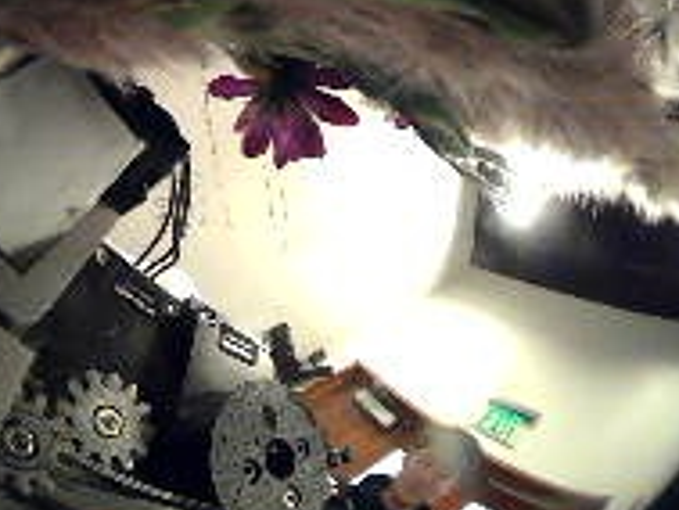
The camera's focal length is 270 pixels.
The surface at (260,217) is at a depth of 114 centimetres.
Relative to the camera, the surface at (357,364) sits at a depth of 165 centimetres.
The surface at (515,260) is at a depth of 230 centimetres.
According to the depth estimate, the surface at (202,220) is 99 centimetres from the camera.
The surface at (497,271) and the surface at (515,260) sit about 20 centimetres from each other.
